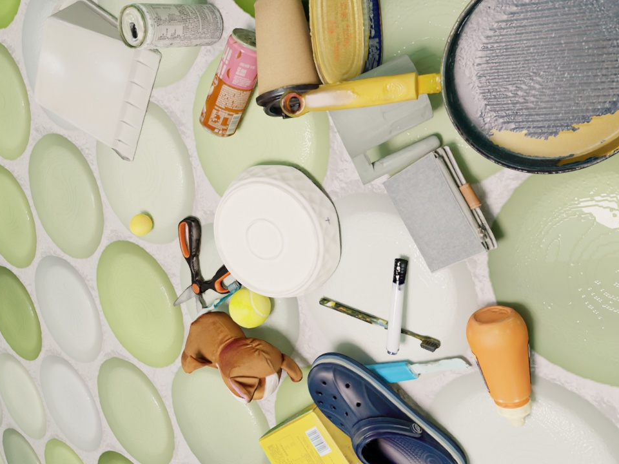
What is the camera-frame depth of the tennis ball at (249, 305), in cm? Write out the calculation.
Edge pixels: (228, 308), (271, 308)
Real size across the view ≈ 6.8 cm
Size in the image = 271 - 228 = 43 px
Focal length ≈ 590 px
Depth = focal length * real size / size in the image = 590 * 6.8 / 43 = 93.3 cm
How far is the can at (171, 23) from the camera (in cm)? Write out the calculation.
Edge pixels: (118, 26), (223, 27)
Real size across the view ≈ 14.5 cm
Size in the image = sqrt((223 - 118)^2 + (27 - 26)^2) = 105 px
Depth = focal length * real size / size in the image = 590 * 14.5 / 105 = 81.5 cm
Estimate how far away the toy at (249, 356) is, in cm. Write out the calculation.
Edge pixels: (190, 325), (301, 380)
Real size across the view ≈ 19.5 cm
Size in the image = sqrt((301 - 190)^2 + (380 - 325)^2) = 124 px
Depth = focal length * real size / size in the image = 590 * 19.5 / 124 = 92.8 cm
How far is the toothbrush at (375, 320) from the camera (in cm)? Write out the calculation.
Edge pixels: (319, 300), (438, 347)
Real size across the view ≈ 17.7 cm
Size in the image = sqrt((438 - 319)^2 + (347 - 300)^2) = 128 px
Depth = focal length * real size / size in the image = 590 * 17.7 / 128 = 81.6 cm
